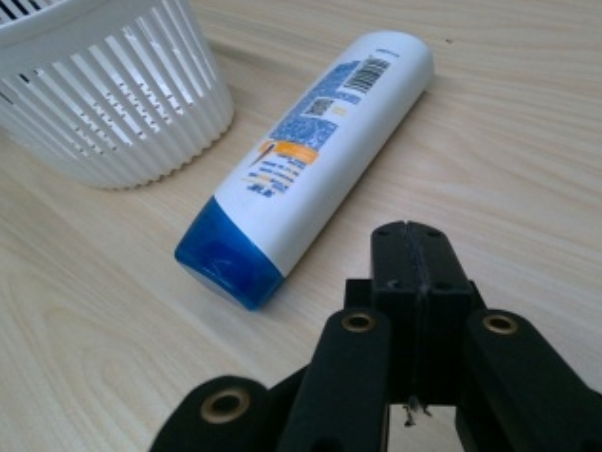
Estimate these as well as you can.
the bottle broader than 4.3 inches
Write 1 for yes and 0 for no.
0
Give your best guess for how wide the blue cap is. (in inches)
1 inch
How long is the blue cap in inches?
2 inches
